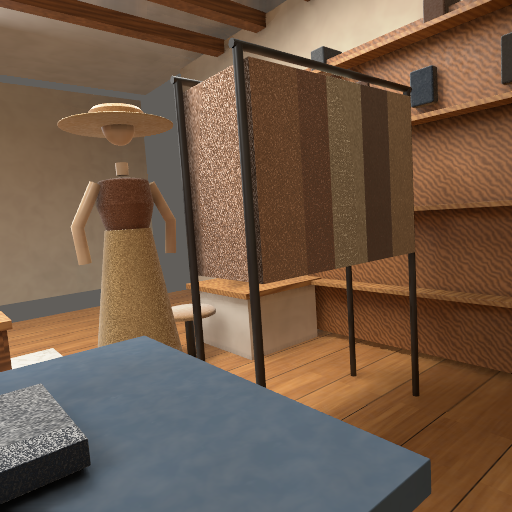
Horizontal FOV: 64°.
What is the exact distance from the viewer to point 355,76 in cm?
214.0

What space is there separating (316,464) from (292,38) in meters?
4.813

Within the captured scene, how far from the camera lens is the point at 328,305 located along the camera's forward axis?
3999 mm

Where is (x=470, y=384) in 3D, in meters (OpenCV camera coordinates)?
(1.467, 0.879, 2.780)

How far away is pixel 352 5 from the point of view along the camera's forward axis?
3.893m

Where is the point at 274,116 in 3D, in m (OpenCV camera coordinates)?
(0.080, -0.607, 1.769)

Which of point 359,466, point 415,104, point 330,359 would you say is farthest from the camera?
point 330,359

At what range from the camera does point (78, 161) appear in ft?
25.510

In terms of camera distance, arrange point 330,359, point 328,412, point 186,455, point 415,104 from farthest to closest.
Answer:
point 330,359
point 415,104
point 328,412
point 186,455

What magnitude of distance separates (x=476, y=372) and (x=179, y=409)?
2.891 meters

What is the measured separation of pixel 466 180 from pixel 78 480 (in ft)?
9.877

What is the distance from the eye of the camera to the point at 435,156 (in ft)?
9.903

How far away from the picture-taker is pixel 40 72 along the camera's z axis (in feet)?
21.563

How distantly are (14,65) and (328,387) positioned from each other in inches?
260.36

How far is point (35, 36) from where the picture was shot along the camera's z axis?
534.1 centimetres

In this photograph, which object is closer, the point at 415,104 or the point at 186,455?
the point at 186,455

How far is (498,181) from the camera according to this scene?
271.4 centimetres

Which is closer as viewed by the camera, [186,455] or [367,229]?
[186,455]

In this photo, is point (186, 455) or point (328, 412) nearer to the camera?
point (186, 455)

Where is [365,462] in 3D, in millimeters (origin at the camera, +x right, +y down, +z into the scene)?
(147, 277, 546)

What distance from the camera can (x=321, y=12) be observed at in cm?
417.9

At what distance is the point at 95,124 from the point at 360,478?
7.256ft

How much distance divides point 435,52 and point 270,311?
239.5cm
